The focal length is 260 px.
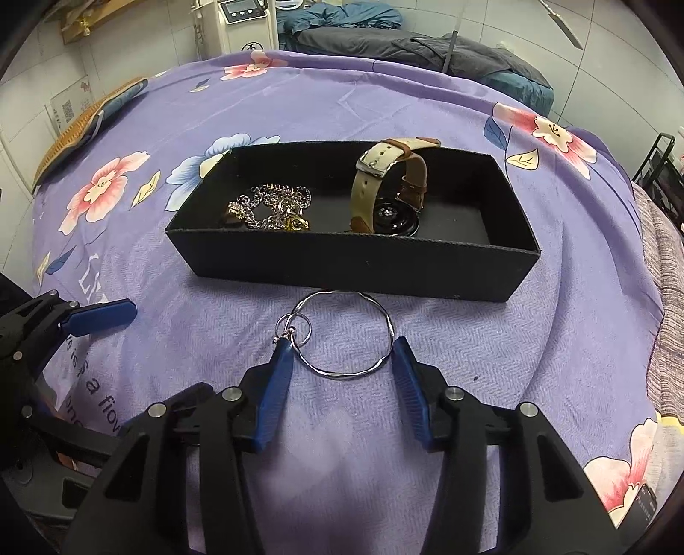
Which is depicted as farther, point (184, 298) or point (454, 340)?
point (184, 298)

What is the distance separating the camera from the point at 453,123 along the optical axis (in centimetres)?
25.6

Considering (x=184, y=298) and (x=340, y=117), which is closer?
(x=184, y=298)

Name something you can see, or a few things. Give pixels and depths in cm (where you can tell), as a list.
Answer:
- wristwatch (387, 192): 18.3 cm
- black tray (355, 267): 12.3 cm
- silver bangle (346, 335)
- purple floral bedspread (428, 107): 28.3 cm

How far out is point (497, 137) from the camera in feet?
0.76

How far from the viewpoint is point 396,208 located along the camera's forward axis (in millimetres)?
165

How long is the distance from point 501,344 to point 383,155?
0.11 meters

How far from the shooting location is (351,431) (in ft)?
0.33

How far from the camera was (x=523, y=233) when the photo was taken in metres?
0.11

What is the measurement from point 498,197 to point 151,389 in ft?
0.78

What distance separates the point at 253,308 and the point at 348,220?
0.08 meters

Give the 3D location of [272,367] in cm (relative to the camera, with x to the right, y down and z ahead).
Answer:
(-2.6, 3.5, 9.5)

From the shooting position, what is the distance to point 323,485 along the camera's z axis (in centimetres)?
8.5

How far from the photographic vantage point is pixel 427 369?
0.09 meters

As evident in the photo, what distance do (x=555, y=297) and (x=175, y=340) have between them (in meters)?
0.23

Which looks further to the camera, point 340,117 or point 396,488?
point 340,117

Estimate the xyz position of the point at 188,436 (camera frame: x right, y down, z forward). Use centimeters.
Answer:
(-4.7, 4.9, 5.9)

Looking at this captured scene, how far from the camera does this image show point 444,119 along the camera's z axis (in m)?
0.26
